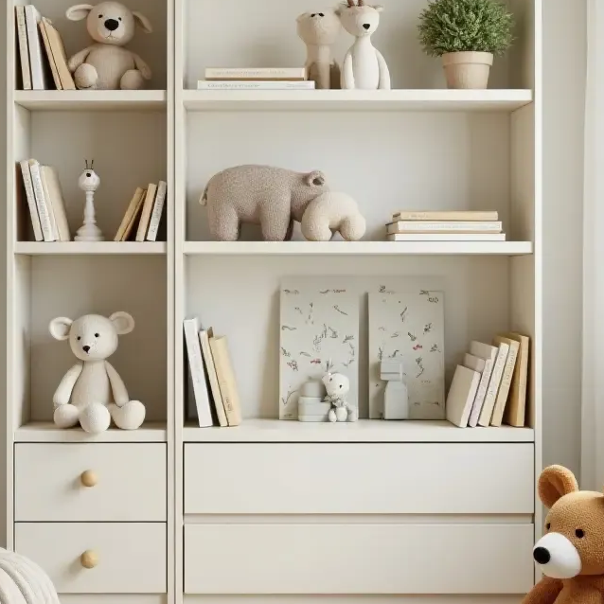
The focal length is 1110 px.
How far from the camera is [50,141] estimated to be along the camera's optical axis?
3.21 metres

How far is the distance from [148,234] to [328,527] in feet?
3.03

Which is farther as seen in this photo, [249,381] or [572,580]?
[249,381]

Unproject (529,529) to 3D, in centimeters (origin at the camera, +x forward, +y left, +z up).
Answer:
(302, -61, -61)

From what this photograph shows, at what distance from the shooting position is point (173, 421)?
9.75 ft

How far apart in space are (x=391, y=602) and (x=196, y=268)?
42.5 inches

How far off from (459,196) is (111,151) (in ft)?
3.36

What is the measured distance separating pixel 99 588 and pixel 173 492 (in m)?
0.32

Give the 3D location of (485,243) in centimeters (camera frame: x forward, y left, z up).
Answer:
(299, -49, 16)

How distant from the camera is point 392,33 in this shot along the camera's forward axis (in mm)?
3239

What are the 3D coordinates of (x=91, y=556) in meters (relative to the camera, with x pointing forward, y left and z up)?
(2.92, 0.55, -0.67)

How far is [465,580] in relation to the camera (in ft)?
9.88

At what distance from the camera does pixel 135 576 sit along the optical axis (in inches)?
117

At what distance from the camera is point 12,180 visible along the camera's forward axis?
2.95 metres

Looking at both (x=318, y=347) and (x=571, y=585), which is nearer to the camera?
(x=571, y=585)

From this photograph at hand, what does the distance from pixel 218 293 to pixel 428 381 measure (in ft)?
2.17

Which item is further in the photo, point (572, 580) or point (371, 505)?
point (371, 505)

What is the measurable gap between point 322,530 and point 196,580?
362 mm

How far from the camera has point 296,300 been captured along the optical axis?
324cm

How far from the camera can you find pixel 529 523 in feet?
9.92

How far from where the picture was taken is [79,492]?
2966 millimetres
